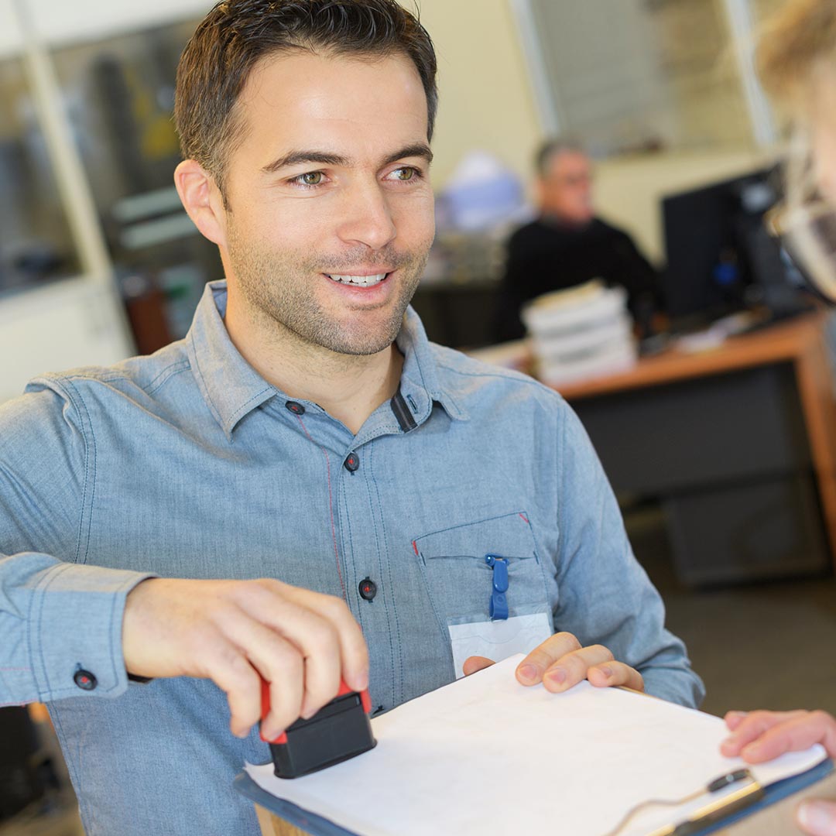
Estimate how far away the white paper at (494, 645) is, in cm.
128.2
